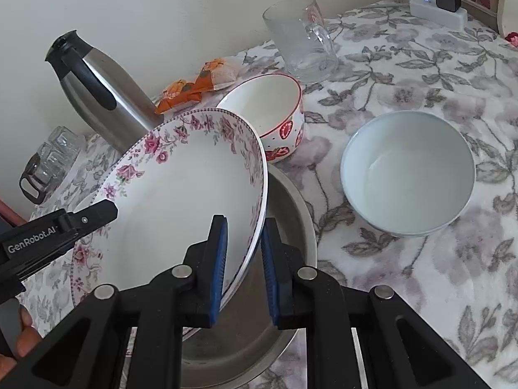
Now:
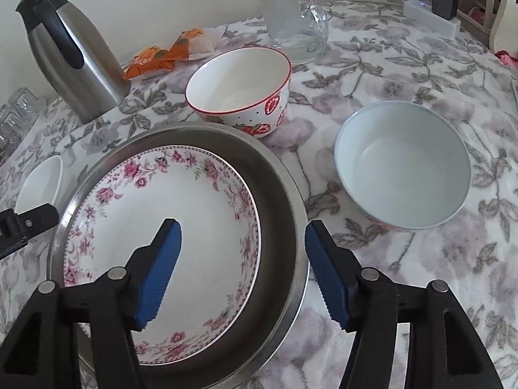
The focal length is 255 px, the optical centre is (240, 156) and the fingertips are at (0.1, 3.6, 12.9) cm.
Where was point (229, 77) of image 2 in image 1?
[247, 108]
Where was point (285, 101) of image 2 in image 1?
[300, 124]
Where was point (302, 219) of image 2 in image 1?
[310, 232]
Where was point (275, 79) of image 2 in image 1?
[287, 105]
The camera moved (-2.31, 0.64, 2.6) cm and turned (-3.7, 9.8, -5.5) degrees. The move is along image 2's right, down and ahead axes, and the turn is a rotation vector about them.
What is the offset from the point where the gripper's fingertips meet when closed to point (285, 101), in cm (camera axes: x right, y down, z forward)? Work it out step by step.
In image 1: (300, 124)
Lens distortion: small
With the camera's turn undone = (300, 124) rotated by (3.7, -9.8, 5.5) degrees = (259, 112)
Parallax in x = 259 − 285 = -26 px
Pixels from centre = 259 − 240 = 19 px
Depth = (focal length × move right − pixels from centre × move ahead) / parallax = (255 × (-2.31) − 19 × 2.6) / (-26) = (-589.05 − 49.4) / (-26) = -638.45 / (-26) = 24.6 cm
Right of the camera = (x − centre x) × depth / focal length = (285 − 240) × 24.6 / 255 = 4.3 cm
Down from the camera = (y − centre y) × depth / focal length = (101 − 156) × 24.6 / 255 = -5.3 cm
From the fingertips = (right, down, depth) − fingertips = (4.3, -5.3, 24.6) − (0.1, 3.6, 12.9) = (4.2, -8.9, 11.7) cm
Between the fingers? no
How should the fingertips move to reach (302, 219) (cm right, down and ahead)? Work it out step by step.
In image 1: (310, 232)
Lens distortion: small
With the camera's turn undone = (310, 232) rotated by (3.7, -9.8, 5.5) degrees = (258, 216)
Parallax in x = 258 − 302 = -44 px
Pixels from centre = 258 − 240 = 18 px
Depth = (focal length × move right − pixels from centre × move ahead) / parallax = (255 × (-2.31) − 18 × 2.6) / (-44) = (-589.05 − 46.8) / (-44) = -635.85 / (-44) = 14.5 cm
Right of the camera ≈ 3.7 cm
Down from the camera ≈ 3.7 cm
From the fingertips = (right, down, depth) − fingertips = (3.7, 3.7, 14.5) − (0.1, 3.6, 12.9) = (3.6, 0.1, 1.6) cm
Between the fingers? no
